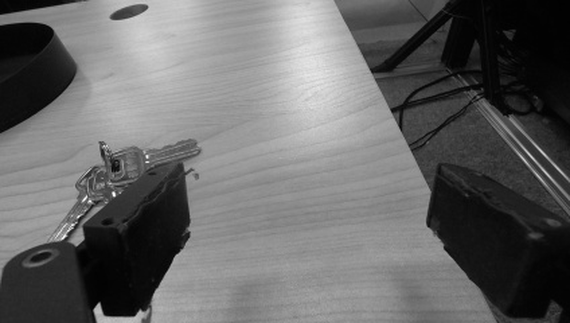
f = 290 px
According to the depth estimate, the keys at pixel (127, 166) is 6.7 inches from the camera.
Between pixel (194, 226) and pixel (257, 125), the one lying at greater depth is pixel (257, 125).
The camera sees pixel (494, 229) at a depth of 2.6 inches.
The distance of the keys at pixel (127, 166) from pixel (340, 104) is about 5.3 inches.
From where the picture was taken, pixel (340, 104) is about 7.4 inches away.
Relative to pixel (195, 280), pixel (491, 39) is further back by 36.6 inches.
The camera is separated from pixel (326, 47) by 9.5 inches.
